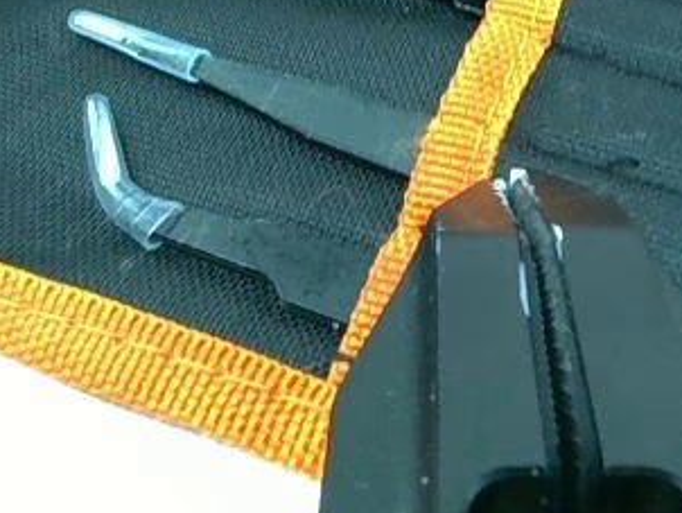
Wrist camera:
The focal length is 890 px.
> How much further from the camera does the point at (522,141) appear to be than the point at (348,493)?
5.2 cm
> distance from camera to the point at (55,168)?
12.5 cm
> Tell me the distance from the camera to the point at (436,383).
6.6 cm
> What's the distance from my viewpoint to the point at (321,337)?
10.7 cm
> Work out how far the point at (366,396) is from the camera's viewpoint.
6.9 cm
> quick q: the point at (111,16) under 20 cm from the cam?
Yes
